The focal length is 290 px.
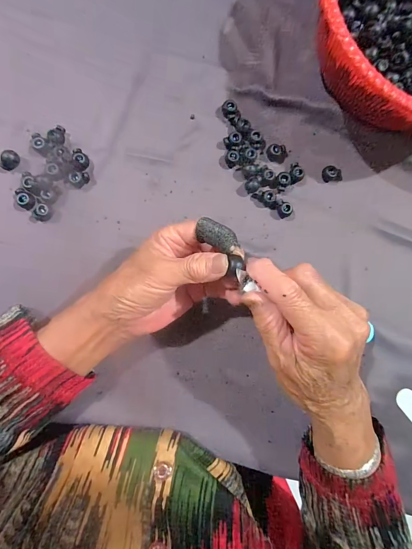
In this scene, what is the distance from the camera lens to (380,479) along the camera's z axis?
238mm

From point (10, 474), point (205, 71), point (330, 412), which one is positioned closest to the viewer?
point (330, 412)

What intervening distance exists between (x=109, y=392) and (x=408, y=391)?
0.33 m

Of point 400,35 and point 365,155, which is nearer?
point 400,35

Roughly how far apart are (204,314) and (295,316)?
0.13m

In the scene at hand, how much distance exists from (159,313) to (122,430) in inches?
5.04

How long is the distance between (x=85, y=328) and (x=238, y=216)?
185 millimetres

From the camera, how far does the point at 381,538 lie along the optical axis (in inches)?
9.60

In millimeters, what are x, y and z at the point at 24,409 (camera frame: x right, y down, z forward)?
(-150, 112, 236)

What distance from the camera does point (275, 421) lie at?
30.0 cm

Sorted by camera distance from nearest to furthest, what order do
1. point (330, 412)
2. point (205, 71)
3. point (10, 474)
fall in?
1. point (330, 412)
2. point (10, 474)
3. point (205, 71)

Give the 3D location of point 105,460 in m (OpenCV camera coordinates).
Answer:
(-0.090, 0.167, 0.256)

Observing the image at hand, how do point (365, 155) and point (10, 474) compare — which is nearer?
point (10, 474)

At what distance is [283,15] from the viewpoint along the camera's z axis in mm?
310

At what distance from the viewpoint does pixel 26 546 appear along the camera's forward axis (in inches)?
6.83

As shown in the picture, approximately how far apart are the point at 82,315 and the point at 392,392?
33.5 centimetres

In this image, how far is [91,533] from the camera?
191 mm

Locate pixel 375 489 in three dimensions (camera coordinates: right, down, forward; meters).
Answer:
(0.139, 0.177, 0.234)

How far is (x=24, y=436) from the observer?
0.826 ft

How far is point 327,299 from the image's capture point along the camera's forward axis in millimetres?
187

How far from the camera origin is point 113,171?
11.56 inches

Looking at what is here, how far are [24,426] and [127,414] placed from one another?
0.09 m
